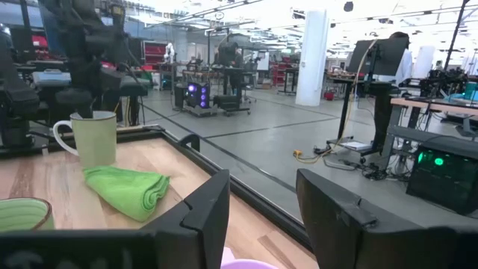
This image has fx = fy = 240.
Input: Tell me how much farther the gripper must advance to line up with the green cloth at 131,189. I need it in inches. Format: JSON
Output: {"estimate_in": 10.5}
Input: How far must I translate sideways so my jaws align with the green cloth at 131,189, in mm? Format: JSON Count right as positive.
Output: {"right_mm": -200}
